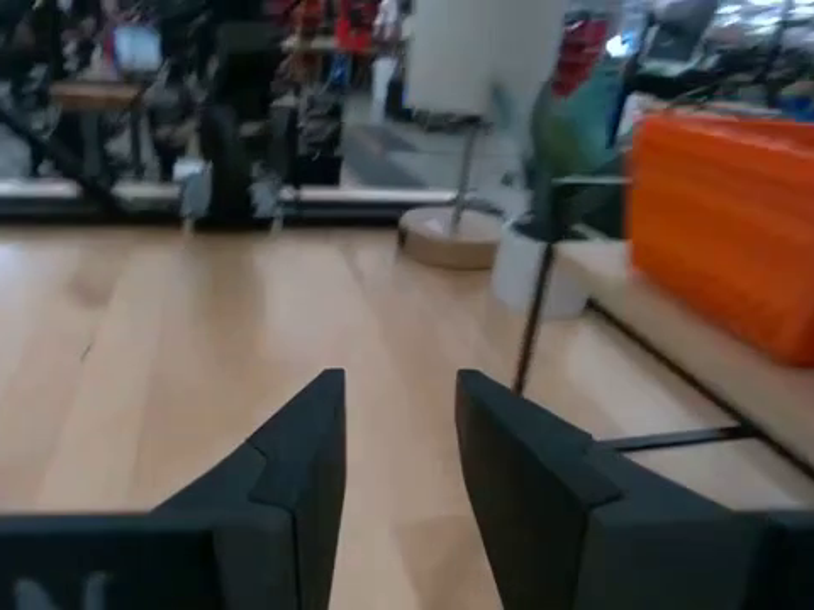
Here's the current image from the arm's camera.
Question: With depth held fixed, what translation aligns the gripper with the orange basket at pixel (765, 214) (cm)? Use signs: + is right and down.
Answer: 13.0, -1.9

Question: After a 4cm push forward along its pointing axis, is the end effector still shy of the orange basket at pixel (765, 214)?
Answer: yes

